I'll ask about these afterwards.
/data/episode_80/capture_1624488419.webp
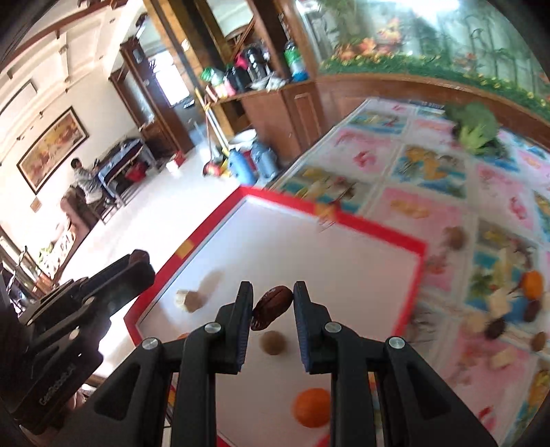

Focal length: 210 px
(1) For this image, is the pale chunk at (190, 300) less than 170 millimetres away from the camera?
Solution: Nope
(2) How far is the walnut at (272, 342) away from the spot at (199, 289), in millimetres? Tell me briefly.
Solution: About 120 millimetres, straight-line.
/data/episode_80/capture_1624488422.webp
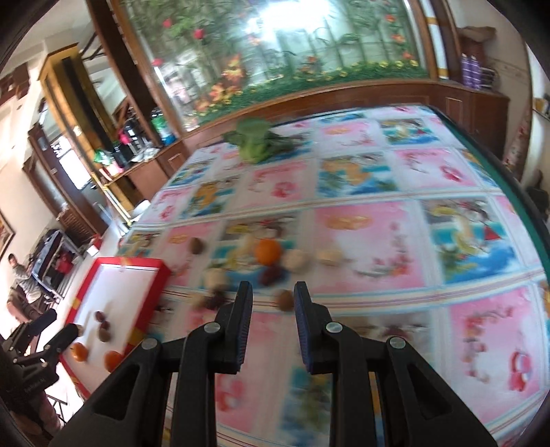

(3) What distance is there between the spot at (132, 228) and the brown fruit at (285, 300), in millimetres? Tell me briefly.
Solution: Around 451 millimetres, point to point.
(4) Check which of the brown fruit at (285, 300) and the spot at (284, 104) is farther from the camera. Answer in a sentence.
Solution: The spot at (284, 104) is the farther one.
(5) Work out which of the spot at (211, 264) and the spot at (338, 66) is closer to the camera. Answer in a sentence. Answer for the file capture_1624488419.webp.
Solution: The nearer one is the spot at (211, 264).
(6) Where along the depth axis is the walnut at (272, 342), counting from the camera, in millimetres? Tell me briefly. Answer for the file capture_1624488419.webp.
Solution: Depth: 158 millimetres.
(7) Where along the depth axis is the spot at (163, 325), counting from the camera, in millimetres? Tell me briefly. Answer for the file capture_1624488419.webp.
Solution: Looks like 217 millimetres.
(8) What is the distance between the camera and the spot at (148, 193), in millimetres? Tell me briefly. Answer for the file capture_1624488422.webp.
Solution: Looks like 1593 millimetres.
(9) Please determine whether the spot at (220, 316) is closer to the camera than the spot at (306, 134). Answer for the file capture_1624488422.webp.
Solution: Yep
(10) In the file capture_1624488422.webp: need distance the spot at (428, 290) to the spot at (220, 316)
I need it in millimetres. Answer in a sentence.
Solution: I get 185 millimetres.
